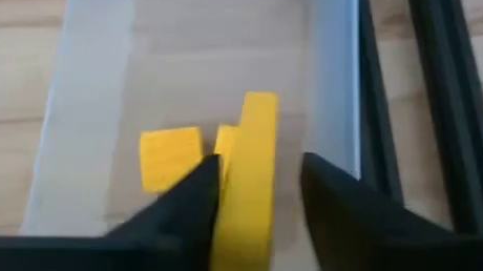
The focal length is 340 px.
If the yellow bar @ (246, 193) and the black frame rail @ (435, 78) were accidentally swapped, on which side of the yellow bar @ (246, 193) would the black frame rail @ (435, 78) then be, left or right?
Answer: left
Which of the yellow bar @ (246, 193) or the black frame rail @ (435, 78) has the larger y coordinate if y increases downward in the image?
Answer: the yellow bar
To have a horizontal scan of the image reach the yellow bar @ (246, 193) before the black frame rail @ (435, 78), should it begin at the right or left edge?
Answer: left
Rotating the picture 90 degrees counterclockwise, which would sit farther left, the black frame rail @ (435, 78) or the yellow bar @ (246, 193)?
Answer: the black frame rail
